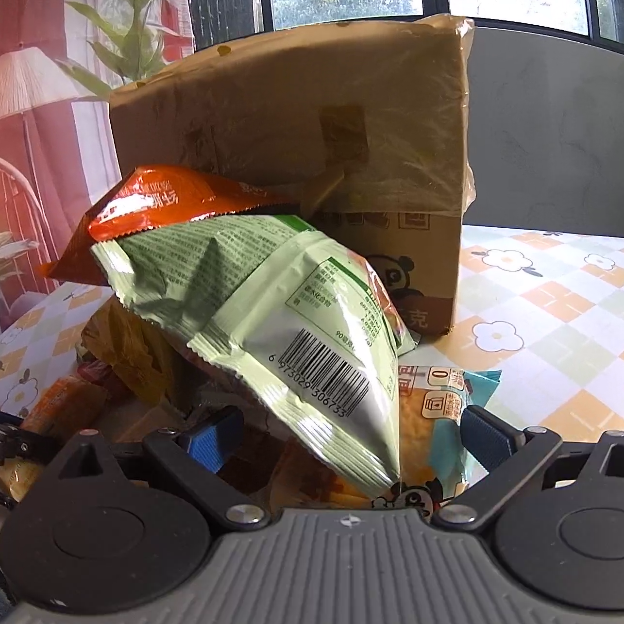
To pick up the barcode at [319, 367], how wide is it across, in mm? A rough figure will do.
15 millimetres

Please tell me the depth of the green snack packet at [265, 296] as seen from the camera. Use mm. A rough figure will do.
136 millimetres

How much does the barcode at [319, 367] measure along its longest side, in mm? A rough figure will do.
33 millimetres

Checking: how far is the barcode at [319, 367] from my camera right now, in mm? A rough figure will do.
131 millimetres

